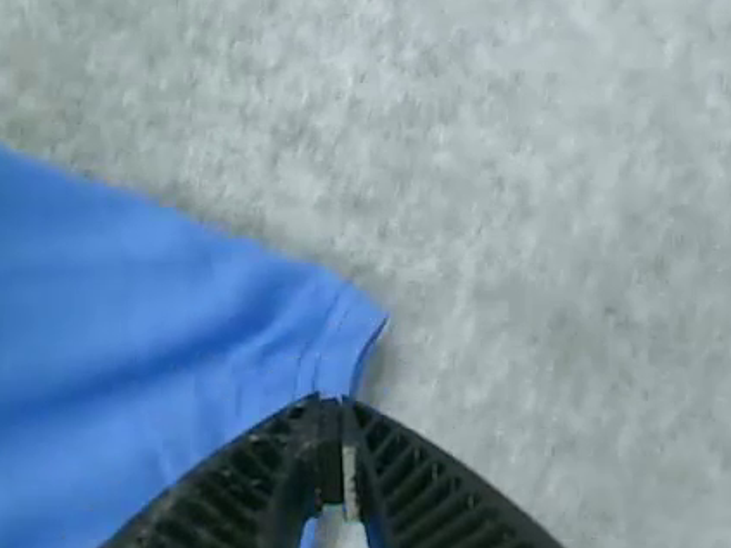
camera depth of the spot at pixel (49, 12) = 25.9 cm
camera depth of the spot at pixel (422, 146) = 27.5 cm
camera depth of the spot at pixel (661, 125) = 29.7 cm
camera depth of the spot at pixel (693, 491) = 28.7 cm
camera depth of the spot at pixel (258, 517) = 10.1 cm
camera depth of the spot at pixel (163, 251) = 25.2 cm
